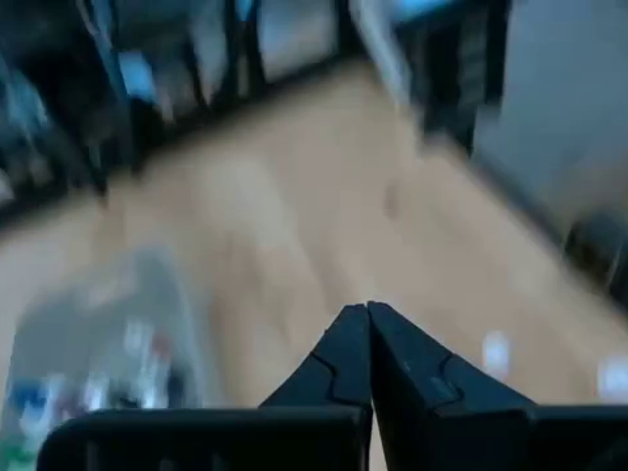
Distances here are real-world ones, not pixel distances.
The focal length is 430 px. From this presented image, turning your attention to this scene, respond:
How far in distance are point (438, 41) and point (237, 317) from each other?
48.8 centimetres

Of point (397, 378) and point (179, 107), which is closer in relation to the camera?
point (397, 378)

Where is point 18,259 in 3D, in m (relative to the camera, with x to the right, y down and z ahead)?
(-0.371, 0.031, 0.537)

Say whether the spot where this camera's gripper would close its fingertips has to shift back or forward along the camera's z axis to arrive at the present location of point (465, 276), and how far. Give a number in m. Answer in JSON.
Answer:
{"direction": "forward", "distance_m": 0.235}

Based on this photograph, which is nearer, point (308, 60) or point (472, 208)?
point (472, 208)

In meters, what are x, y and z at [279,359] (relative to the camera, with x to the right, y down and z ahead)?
(-0.028, 0.101, 0.346)

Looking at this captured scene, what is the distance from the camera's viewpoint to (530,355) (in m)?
0.29

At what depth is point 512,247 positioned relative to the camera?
348 mm

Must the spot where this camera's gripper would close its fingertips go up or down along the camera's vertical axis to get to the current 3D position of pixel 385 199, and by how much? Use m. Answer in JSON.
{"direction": "up", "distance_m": 0.056}

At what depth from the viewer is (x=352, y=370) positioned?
0.07m

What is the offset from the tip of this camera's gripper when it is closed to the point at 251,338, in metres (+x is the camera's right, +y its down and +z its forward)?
(-0.066, 0.069, 0.258)

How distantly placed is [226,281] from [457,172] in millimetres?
252

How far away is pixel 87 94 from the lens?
340mm

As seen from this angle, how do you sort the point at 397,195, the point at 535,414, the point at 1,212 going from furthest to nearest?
the point at 1,212, the point at 397,195, the point at 535,414

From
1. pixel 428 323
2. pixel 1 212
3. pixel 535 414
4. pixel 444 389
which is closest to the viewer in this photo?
pixel 535 414

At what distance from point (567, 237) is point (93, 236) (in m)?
0.51

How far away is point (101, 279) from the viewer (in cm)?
37.1

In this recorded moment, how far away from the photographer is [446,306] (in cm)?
33.3

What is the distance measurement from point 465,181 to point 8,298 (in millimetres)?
524

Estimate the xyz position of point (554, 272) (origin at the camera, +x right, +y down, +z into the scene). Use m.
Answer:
(0.187, 0.029, 0.324)

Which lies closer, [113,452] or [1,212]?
[113,452]

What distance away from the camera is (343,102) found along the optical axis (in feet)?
1.81

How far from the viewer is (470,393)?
6.1 centimetres

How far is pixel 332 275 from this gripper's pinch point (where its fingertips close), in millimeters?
275

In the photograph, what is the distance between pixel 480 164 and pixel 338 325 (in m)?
0.37

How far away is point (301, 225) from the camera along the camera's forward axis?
1.425 feet

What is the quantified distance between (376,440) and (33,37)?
14.69 inches
